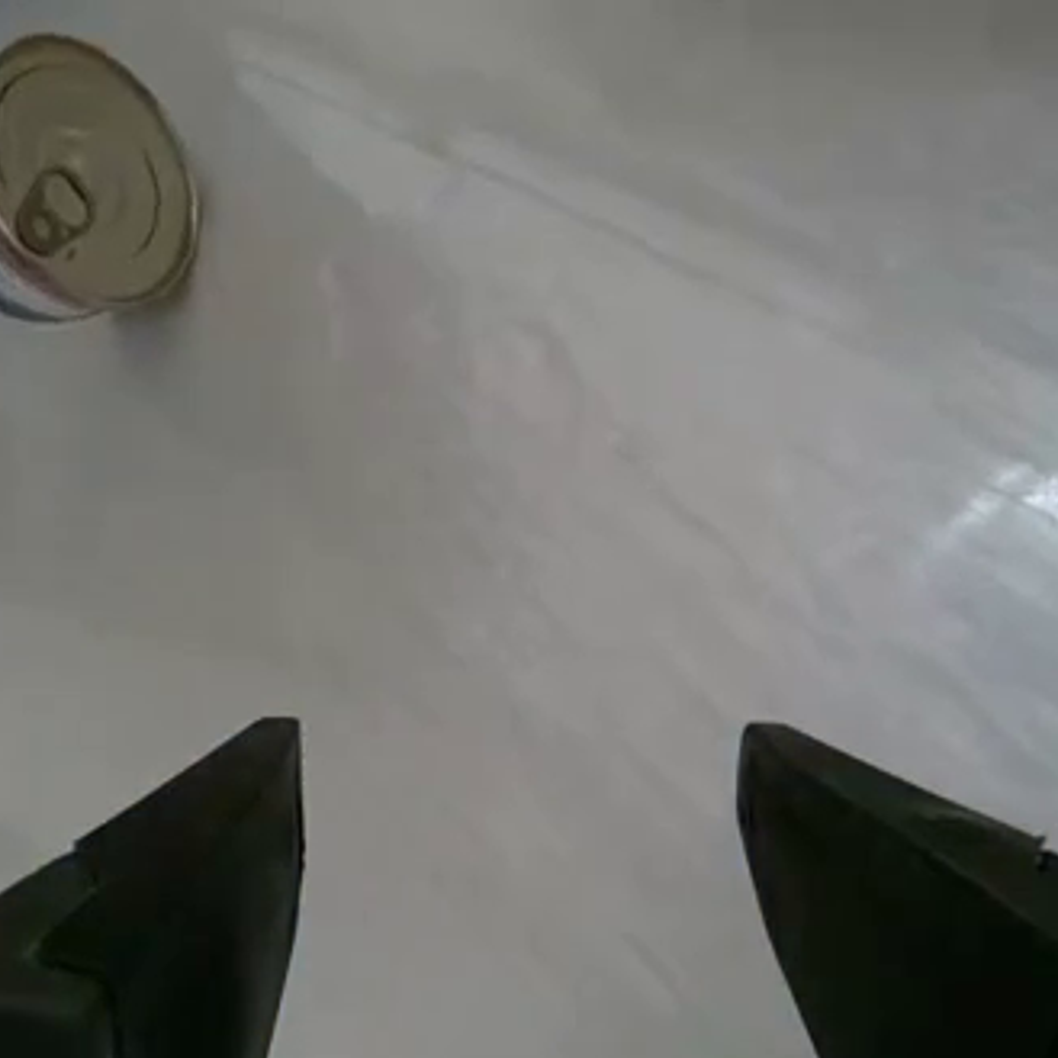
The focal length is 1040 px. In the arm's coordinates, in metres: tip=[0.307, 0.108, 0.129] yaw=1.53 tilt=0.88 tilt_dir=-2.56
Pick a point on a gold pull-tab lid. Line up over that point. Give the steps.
Gold pull-tab lid: pixel (56, 178)
Where the gripper would land: (843, 839)
Offset right in the picture ≈ -0.195 m
Offset up in the picture ≈ 0.203 m
Picture right, in the arm's axes = (cos(yaw), sin(yaw)) = (cos(1.53), sin(1.53)) = (0.041, 0.999)
Picture up, in the arm's axes = (-sin(yaw), cos(yaw)) = (-0.999, 0.041)
Move = offset right × picture right + offset up × picture up = -0.195 × (0.041, 0.999) + 0.203 × (-0.999, 0.041) = (-0.211, -0.186) m
Target = tip + move = (0.307, 0.108) + (-0.211, -0.186) = (0.096, -0.078) m
Length of the move = √((-0.211)² + (-0.186)²) = 0.281 m
Lined up before the move (within 0.02 m)? 0.281 ≥ 0.02, so no
